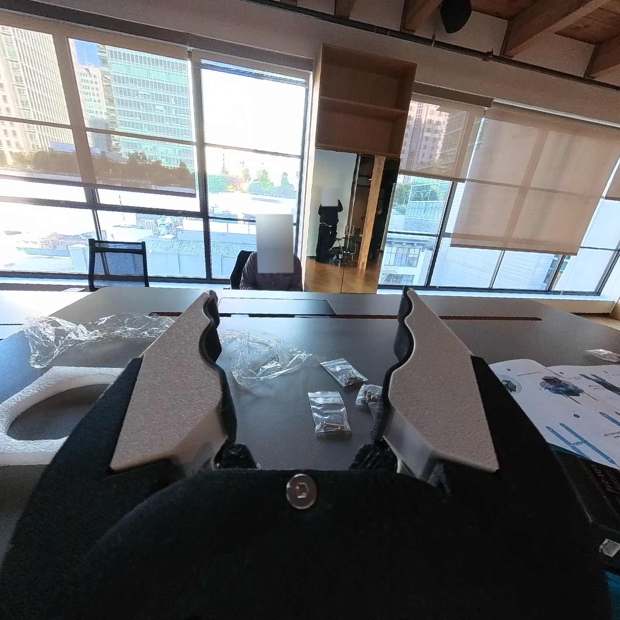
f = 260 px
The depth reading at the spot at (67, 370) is 29.7 cm.
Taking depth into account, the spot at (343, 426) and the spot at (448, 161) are 409.2 cm apart.
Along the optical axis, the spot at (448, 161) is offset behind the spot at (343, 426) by 308.6 cm.
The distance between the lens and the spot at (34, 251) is 309.9 cm.
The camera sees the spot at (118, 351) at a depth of 36.6 cm.
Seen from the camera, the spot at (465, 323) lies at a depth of 58.4 cm.
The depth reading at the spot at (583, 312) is 459.2 cm.
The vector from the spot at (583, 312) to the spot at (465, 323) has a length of 601.6 cm.
